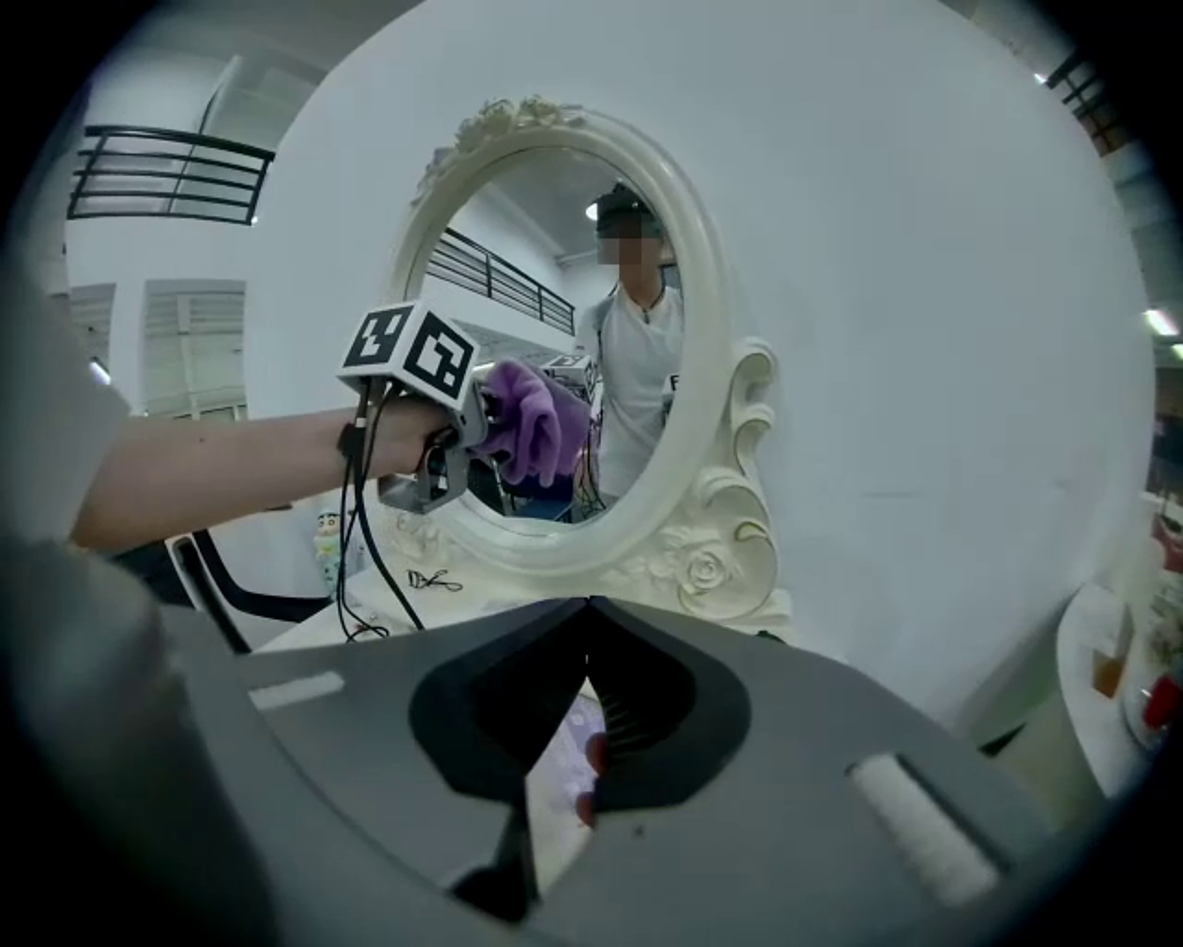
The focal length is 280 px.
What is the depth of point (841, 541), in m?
0.25
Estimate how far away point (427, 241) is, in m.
0.35
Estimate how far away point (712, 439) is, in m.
0.26
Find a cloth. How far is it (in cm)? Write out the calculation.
Position in the image: (540, 422)
Edge pixels: (503, 477), (552, 379)
Span in the image = sqrt((552 - 503)^2 + (477 - 379)^2) = 110 px
Physical span: about 13.9 cm
Distance from the camera = focal length * physical span / span in the image = 280 * 13.9 / 110 = 35.4 cm
